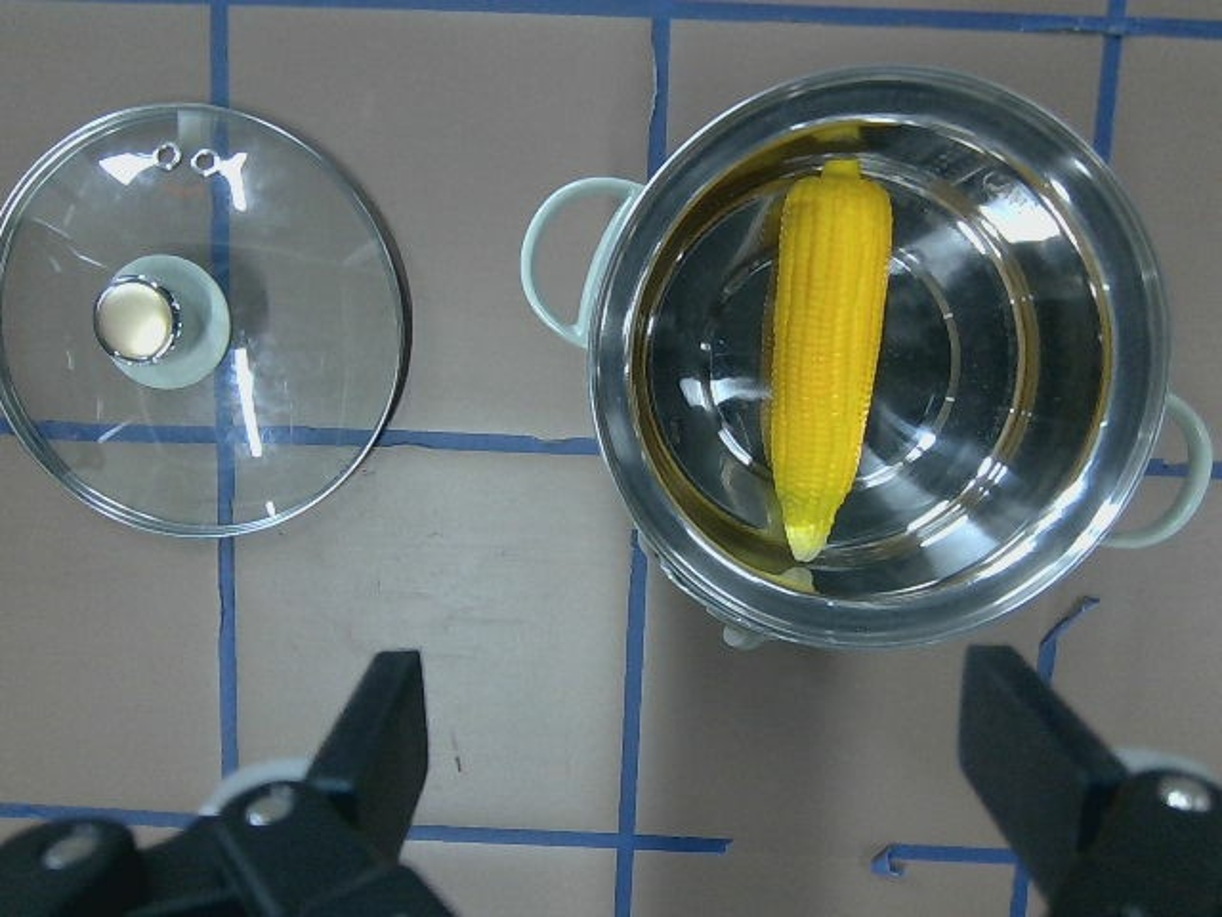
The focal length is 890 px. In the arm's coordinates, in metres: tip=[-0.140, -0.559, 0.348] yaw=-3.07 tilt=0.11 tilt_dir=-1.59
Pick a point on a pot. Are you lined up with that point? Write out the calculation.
Pot: at (1024, 400)
Going straight down, the gripper lands at: (661, 499)
Gap right in the image: about 0.170 m
Gap up in the image: about 0.037 m
Image right, in the arm's axes = (cos(yaw), sin(yaw)) = (cos(-3.07), sin(-3.07)) = (-0.997, -0.072)
Image up, in the arm's axes = (-sin(yaw), cos(yaw)) = (0.072, -0.997)
Move = gap right * image right + gap up * image up = 0.170 * (-0.997, -0.072) + 0.037 * (0.072, -0.997) = (-0.167, -0.049) m
New position = tip + move = (-0.140, -0.559) + (-0.167, -0.049) = (-0.307, -0.608) m
Length of the move = sqrt((-0.167)^2 + (-0.049)^2) = 0.174 m
Lined up (within 0.02 m)? 0.174 >= 0.02, so no
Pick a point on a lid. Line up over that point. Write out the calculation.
Lid: at (205, 310)
Going straight down, the gripper lands at: (661, 499)
Gap right in the image: about -0.232 m
Gap up in the image: about 0.089 m
Image right, in the arm's axes = (cos(yaw), sin(yaw)) = (cos(-3.07), sin(-3.07)) = (-0.997, -0.072)
Image up, in the arm's axes = (-sin(yaw), cos(yaw)) = (0.072, -0.997)
Move = gap right * image right + gap up * image up = -0.232 * (-0.997, -0.072) + 0.089 * (0.072, -0.997) = (0.238, -0.072) m
New position = tip + move = (-0.140, -0.559) + (0.238, -0.072) = (0.098, -0.631) m
Length of the move = sqrt(0.238^2 + (-0.072)^2) = 0.249 m
Lined up before the move (within 0.02 m)? 0.249 >= 0.02, so no
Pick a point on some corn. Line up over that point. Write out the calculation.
Corn: at (833, 256)
Going straight down, the gripper lands at: (661, 499)
Gap right in the image: about 0.079 m
Gap up in the image: about 0.103 m
Image right, in the arm's axes = (cos(yaw), sin(yaw)) = (cos(-3.07), sin(-3.07)) = (-0.997, -0.072)
Image up, in the arm's axes = (-sin(yaw), cos(yaw)) = (0.072, -0.997)
Move = gap right * image right + gap up * image up = 0.079 * (-0.997, -0.072) + 0.103 * (0.072, -0.997) = (-0.071, -0.108) m
New position = tip + move = (-0.140, -0.559) + (-0.071, -0.108) = (-0.211, -0.667) m
Length of the move = sqrt((-0.071)^2 + (-0.108)^2) = 0.129 m
Lined up before the move (within 0.02 m)? 0.129 >= 0.02, so no
